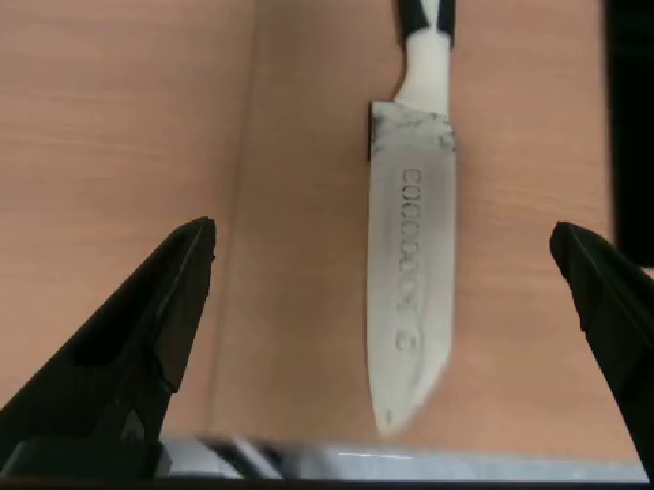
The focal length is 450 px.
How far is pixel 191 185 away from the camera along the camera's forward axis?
23.8 cm

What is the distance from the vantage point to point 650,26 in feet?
0.843

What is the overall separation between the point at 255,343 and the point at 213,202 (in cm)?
7.6

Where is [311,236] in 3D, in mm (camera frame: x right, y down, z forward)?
(-8, -5, 231)

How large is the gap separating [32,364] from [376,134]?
202 mm

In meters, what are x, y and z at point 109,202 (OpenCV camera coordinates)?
(-0.112, -0.022, 0.237)

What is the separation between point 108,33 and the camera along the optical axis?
0.855 feet

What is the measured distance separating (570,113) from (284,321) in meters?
0.198

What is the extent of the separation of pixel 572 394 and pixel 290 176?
7.09 inches

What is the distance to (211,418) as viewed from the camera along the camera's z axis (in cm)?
21.1

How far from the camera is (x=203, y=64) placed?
25.5 centimetres

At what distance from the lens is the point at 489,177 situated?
0.237 metres

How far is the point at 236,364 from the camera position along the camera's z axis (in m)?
0.217

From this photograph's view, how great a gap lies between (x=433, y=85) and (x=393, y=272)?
102mm

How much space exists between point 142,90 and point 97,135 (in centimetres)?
3.5

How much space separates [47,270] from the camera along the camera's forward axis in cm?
22.8

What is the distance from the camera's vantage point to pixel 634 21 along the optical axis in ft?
0.846

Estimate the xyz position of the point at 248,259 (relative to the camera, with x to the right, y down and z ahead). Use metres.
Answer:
(-0.039, 0.007, 0.228)
